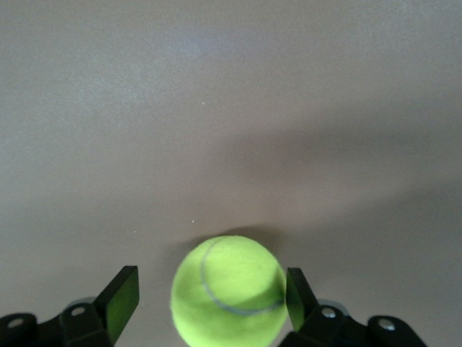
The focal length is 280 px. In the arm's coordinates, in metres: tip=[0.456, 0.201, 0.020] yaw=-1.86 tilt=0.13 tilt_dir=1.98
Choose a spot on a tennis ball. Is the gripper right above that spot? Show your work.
Tennis ball: at (228, 288)
Spot straight below the gripper: (214, 276)
Offset right in the picture ≈ 0.011 m
Offset up in the picture ≈ 0.011 m (measured in the arm's xy plane; from this camera angle, the point appears below the landing spot)
Picture right, in the arm's axes = (cos(yaw), sin(yaw)) = (cos(-1.86), sin(-1.86)) = (-0.285, -0.958)
Picture up, in the arm's axes = (-sin(yaw), cos(yaw)) = (0.958, -0.285)
Move = offset right * picture right + offset up * picture up = 0.011 * (-0.285, -0.958) + 0.011 * (0.958, -0.285) = (0.007, -0.014) m
Target = tip + move = (0.456, 0.201) + (0.007, -0.014) = (0.463, 0.187) m
Distance to move = sqrt(0.007^2 + (-0.014)^2) = 0.016 m
Lined up (within 0.02 m)? 0.016 < 0.02, so yes
